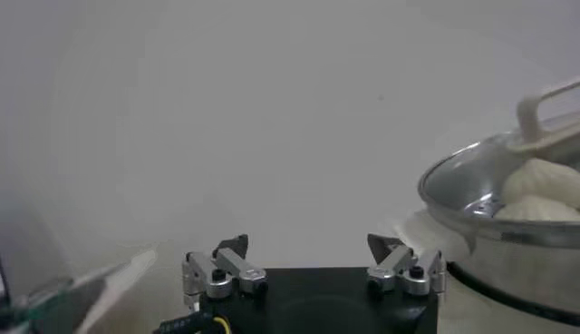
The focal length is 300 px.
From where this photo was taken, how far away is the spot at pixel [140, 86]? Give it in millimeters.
approximately 600 millimeters
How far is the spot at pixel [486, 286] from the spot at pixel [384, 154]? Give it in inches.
approximately 14.7 inches
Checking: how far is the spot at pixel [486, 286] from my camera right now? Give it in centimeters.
approximately 24.5 centimeters
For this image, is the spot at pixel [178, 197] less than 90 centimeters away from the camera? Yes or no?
yes
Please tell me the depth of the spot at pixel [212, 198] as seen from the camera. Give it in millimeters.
approximately 626 millimeters
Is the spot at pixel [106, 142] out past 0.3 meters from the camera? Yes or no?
yes
